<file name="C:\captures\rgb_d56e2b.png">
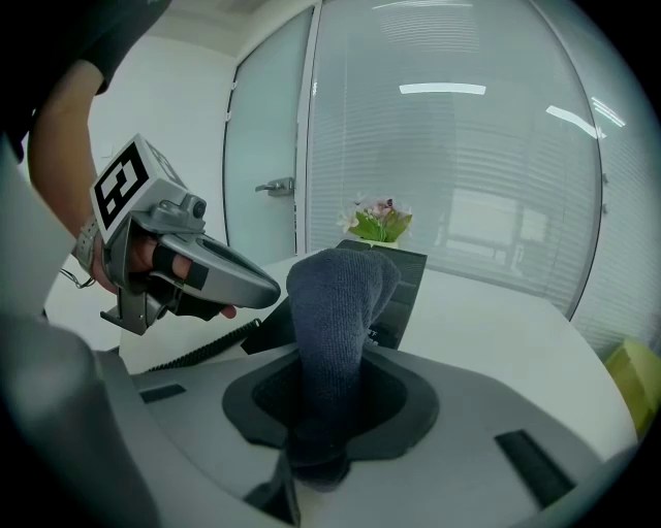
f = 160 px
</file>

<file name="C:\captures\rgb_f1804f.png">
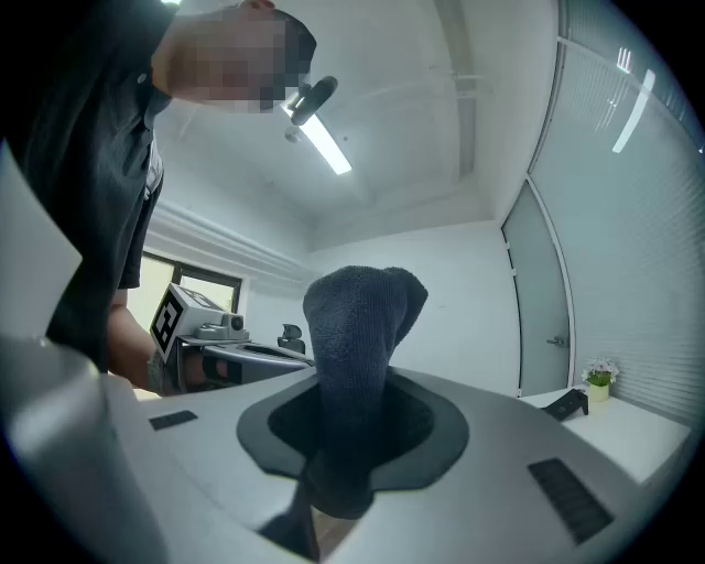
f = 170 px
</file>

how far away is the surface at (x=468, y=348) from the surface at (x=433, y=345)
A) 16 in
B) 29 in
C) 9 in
A
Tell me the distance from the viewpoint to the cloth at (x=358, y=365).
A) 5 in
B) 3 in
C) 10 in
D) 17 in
B
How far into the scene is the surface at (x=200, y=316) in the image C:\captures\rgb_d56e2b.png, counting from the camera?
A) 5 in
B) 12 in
A
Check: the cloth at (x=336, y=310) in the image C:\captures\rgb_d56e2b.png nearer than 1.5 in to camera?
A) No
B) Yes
A
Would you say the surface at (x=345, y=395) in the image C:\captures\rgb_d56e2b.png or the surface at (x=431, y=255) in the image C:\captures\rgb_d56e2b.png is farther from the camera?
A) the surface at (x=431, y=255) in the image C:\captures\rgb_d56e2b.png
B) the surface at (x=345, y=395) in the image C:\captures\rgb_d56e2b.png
A
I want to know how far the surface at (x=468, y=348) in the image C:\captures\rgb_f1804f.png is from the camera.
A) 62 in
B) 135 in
A
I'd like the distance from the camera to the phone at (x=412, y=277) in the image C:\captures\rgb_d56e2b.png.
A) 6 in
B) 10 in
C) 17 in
A
